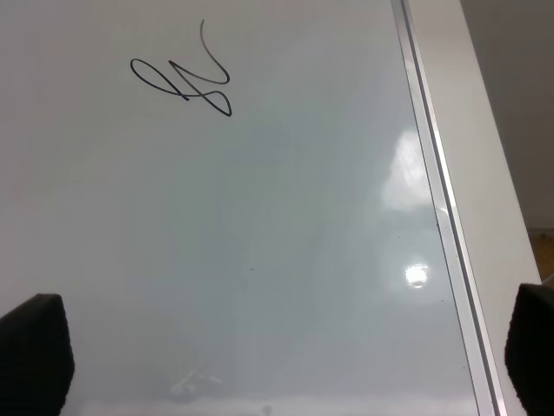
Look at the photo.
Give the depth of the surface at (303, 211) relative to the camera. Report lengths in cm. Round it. It's about 43 cm away.
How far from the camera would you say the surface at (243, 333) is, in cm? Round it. I'd say 36 cm.
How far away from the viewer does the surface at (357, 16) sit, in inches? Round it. Somewhere near 22 in.
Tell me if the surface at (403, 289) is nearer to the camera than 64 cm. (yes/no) yes
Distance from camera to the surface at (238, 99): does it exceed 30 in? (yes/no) no
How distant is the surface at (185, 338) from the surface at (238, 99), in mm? Looks like 229 mm.
